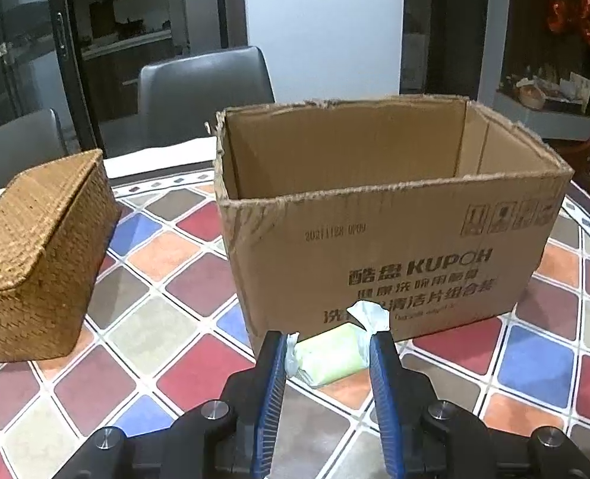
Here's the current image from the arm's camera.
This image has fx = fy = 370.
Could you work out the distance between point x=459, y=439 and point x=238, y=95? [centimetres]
101.7 centimetres
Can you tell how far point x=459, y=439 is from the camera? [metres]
0.061 metres, roughly.
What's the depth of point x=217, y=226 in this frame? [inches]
Around 16.6 inches.
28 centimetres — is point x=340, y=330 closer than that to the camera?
Yes.
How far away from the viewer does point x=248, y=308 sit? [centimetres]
It's roughly 22.0 centimetres from the lens.
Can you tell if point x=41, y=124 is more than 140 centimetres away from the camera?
No.
